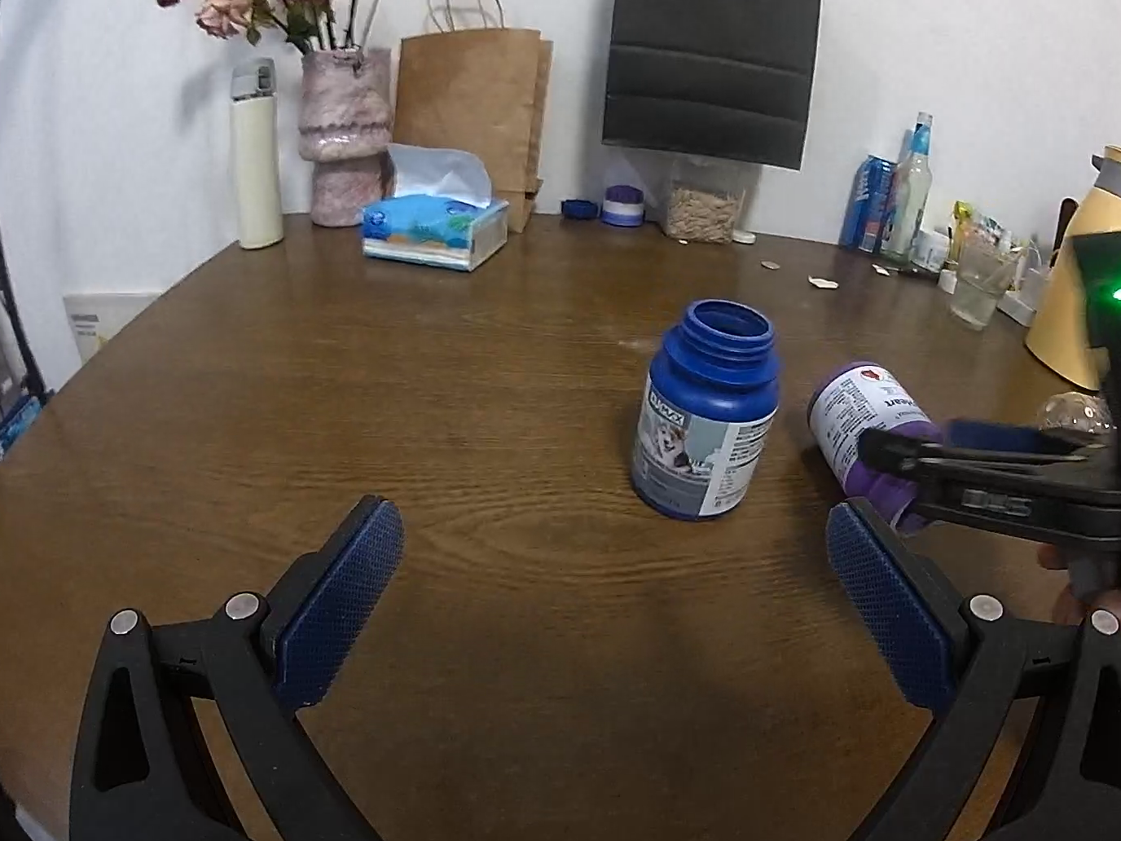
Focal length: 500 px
1. Which half of the photo should I crop off to remove the purple bottle seen at (860, 405), right or left?
right
2. To slide the purple bottle seen at (860, 405) away from the centre of the photo, which side of it should you push on, left or right?
left
